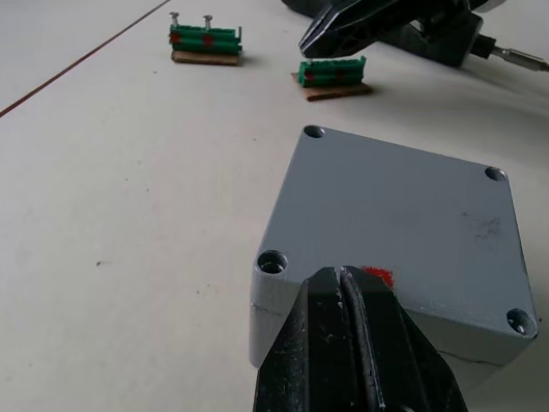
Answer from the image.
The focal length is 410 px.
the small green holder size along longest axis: 44mm.
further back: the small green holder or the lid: The small green holder.
